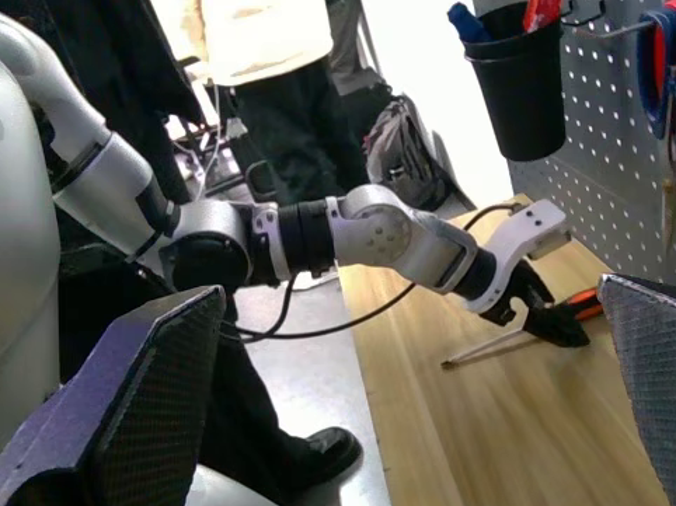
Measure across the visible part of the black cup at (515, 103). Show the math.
Actual size ≈ 12.8 cm
Endpoints: (511, 5), (518, 160)
Apparent size = √((518 - 511)² + (160 - 5)²) = 155 px
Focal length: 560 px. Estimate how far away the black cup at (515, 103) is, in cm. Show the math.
Distance from the camera = focal length · actual size / apparent size = 560 · 12.8 / 155 = 46.2 cm
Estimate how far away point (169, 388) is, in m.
0.075
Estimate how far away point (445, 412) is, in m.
0.489
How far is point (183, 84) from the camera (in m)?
0.777
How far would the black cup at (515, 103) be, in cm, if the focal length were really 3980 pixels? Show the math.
Distance from the camera = focal length · actual size / apparent size = 3980 · 12.8 / 155 = 328.7 cm
